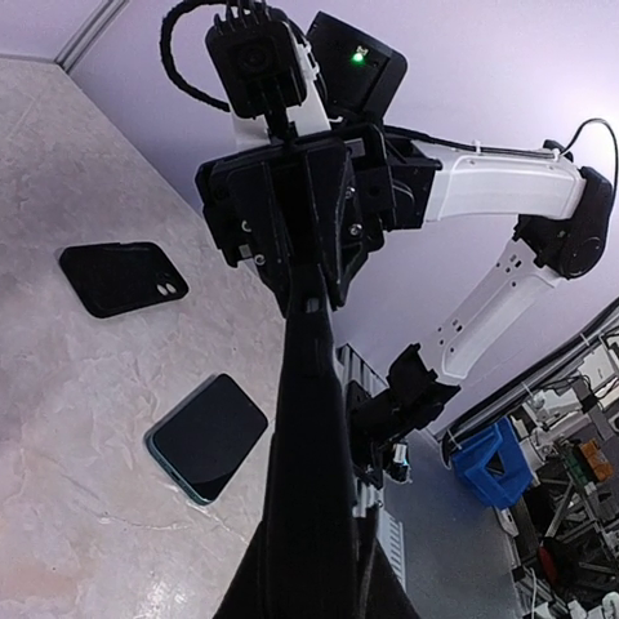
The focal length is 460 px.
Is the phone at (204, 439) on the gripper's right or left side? Left
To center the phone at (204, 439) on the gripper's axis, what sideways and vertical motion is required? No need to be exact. Left 3 inches, down 7 inches
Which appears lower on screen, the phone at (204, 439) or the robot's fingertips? The robot's fingertips
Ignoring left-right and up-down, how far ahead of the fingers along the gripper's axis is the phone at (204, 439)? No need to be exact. Roughly 9 inches
